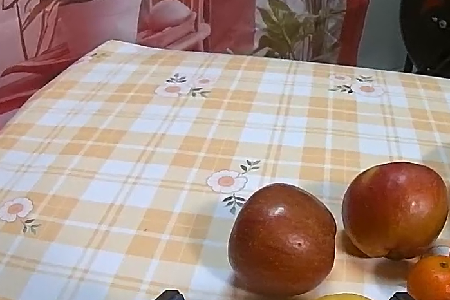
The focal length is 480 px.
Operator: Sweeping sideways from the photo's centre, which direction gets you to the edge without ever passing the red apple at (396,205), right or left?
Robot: Left.
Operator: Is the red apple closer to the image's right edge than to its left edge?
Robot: Yes.
